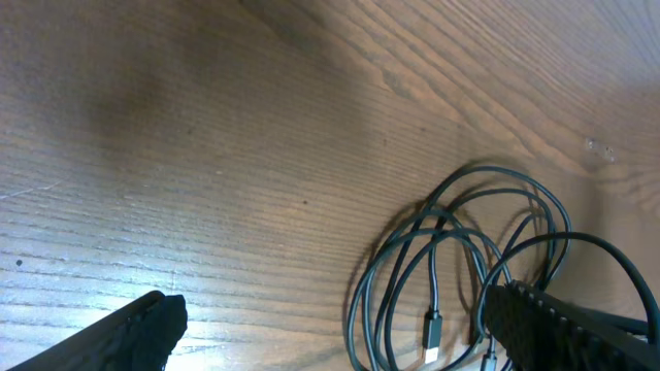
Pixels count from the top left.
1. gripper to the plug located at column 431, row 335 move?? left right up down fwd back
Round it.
Using the gripper's own axes, the move from the fingertips to the plug located at column 431, row 335 is 8 cm right, 16 cm down and 12 cm forward.
